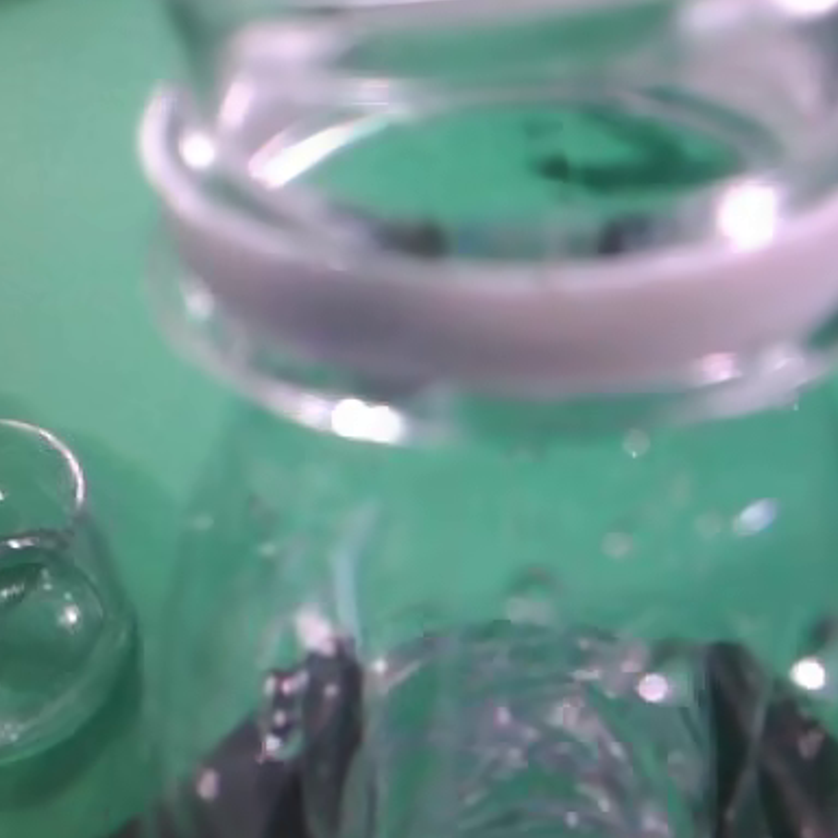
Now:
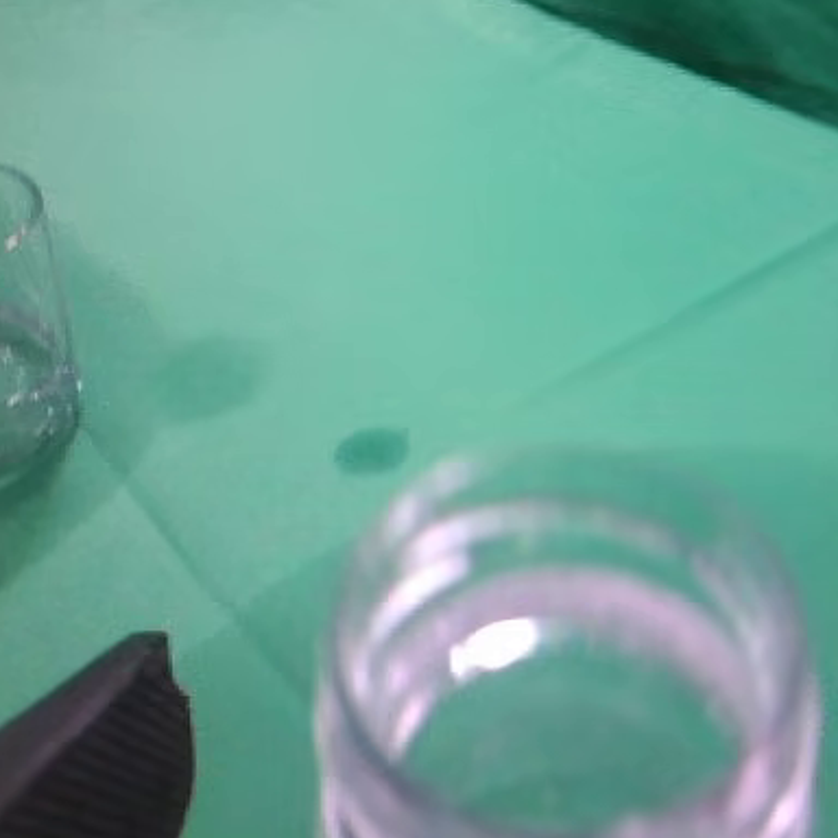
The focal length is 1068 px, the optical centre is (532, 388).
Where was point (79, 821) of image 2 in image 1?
on the gripper
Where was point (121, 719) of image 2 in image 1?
on the gripper
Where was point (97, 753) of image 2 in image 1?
on the gripper
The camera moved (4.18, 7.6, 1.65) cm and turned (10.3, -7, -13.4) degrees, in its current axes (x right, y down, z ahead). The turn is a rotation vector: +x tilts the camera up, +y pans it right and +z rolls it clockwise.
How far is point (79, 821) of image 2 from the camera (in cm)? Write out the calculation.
In image 1: it moves with the camera, so can't triangulate
Depth ≈ 9.2 cm
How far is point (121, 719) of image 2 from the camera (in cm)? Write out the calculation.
In image 1: it moves with the camera, so can't triangulate
Depth ≈ 9.9 cm
